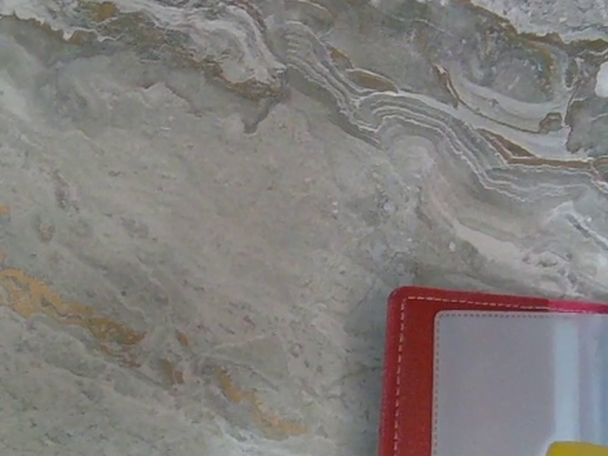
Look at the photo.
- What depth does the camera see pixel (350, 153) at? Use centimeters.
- 16.8 cm
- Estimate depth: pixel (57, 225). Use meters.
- 0.141 m
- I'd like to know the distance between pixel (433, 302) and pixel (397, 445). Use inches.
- 1.6 in
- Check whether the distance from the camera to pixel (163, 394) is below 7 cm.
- No
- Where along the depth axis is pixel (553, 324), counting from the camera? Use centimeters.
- 18.3 cm
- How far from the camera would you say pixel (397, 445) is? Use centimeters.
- 14.7 cm
